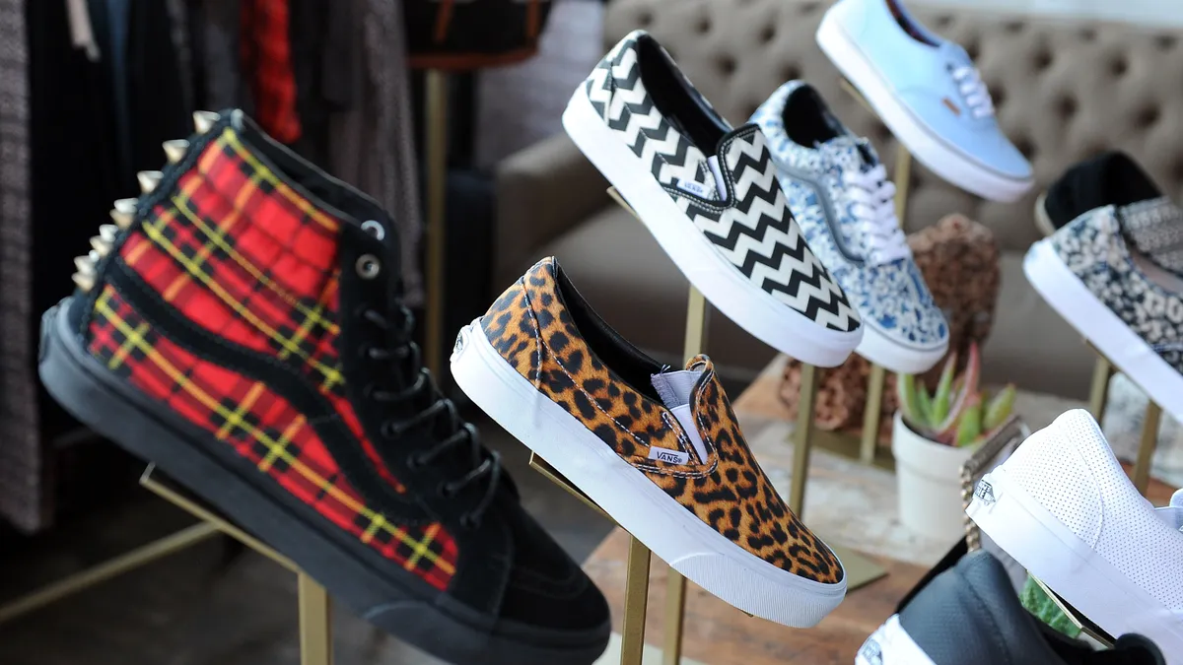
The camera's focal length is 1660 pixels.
Input: Any idea how far the white rubber outsole at (633,493) is from the spot at (446,561)?
A: 16.5 cm
B: 6.0 cm
C: 10.0 cm
Output: A
Input: How far is it from the spot at (136,218) over to the spot at (326,459)?
A: 33.0 cm
B: 19.3 cm
Output: B
Input: Estimate how far from the lens the spot at (143,272) is.
A: 104.3 cm
B: 58.3 cm
C: 32.6 cm
D: 18.2 cm
Output: A
Input: Depth estimate for the white rubber outsole at (633,493), please.
A: 159.0 cm
B: 95.2 cm
Output: B
Input: Compute the depth of the spot at (326,459) in camera coordinates.
A: 105.0 cm
B: 49.9 cm
Output: A
Input: What's the camera depth reading for the spot at (446,561)?
A: 105.5 cm
B: 16.7 cm
C: 30.8 cm
D: 57.0 cm
Output: A
